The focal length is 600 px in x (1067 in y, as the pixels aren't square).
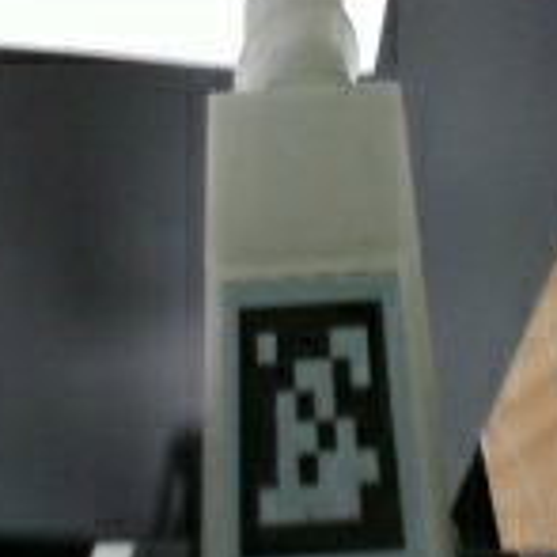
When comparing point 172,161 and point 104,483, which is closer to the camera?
point 172,161

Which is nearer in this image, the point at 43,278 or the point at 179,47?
the point at 179,47

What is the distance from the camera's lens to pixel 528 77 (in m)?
0.311

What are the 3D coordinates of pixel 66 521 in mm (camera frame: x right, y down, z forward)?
(-167, 107, 474)

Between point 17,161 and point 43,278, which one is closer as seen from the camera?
point 17,161

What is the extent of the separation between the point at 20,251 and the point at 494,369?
31.4cm

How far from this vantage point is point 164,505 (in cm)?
47.4

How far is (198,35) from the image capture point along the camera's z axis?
0.817 feet

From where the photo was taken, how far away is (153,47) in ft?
0.820

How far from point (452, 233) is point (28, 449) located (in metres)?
0.300

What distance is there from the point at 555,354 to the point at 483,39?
1.407m

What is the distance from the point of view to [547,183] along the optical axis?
0.346 m

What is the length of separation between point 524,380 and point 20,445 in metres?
1.429

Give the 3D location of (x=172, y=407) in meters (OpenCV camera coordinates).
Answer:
(-0.074, 0.050, 0.416)

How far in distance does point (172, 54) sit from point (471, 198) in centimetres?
18.5

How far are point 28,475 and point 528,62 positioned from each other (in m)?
0.368

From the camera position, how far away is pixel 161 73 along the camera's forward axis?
0.293 m

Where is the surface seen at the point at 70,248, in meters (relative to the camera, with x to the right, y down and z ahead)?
(-0.118, -0.010, 0.342)

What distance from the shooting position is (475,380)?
429mm

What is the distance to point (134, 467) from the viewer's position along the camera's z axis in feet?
1.465

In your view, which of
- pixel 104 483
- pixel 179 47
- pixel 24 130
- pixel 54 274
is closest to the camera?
pixel 179 47

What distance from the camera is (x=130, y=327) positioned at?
0.376 meters

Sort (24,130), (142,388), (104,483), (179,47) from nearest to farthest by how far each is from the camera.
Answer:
(179,47) → (24,130) → (142,388) → (104,483)
